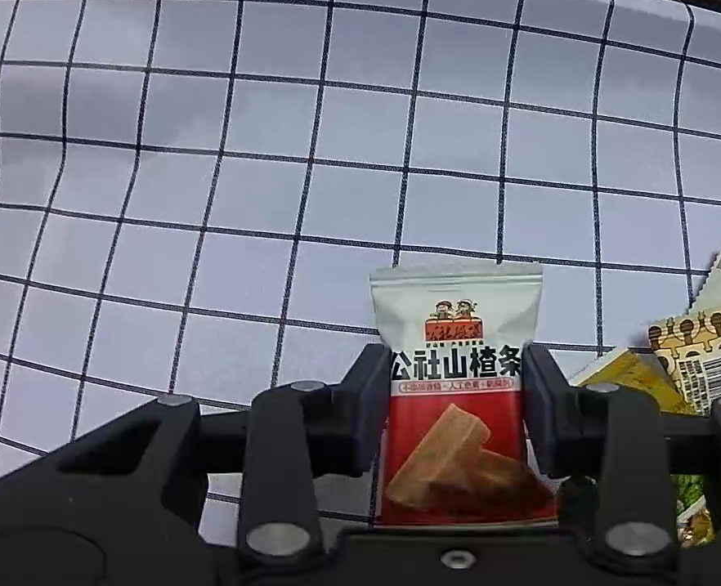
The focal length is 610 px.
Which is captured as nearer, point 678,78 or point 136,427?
point 136,427

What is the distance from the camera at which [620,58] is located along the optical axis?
9.51 inches

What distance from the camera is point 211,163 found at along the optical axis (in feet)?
0.850

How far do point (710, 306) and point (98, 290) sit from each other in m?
0.252

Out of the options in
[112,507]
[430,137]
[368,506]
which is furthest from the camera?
[430,137]

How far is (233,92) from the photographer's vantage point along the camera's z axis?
0.846ft

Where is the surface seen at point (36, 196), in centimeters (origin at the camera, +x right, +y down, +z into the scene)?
(-15.8, -4.1, 26.1)

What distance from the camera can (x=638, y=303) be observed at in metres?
0.227

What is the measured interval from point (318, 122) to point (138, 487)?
0.209 m

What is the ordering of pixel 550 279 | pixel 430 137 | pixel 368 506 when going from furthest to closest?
1. pixel 430 137
2. pixel 550 279
3. pixel 368 506

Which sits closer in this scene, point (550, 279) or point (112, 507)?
point (112, 507)

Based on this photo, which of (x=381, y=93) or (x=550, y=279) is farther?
(x=381, y=93)

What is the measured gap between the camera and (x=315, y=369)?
0.229 m

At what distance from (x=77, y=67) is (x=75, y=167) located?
1.83 inches

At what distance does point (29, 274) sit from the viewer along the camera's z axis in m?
0.250

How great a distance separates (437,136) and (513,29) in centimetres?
5.9

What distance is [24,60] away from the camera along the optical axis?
0.813 ft

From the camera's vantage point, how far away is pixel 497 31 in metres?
0.242

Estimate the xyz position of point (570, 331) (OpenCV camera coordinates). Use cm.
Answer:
(8.1, 1.6, 22.6)

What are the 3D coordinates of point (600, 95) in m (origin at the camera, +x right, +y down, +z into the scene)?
(0.107, -0.089, 0.249)

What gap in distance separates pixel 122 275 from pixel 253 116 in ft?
0.294

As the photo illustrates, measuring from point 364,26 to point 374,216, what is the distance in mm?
83

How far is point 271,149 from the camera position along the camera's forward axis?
25.8 centimetres
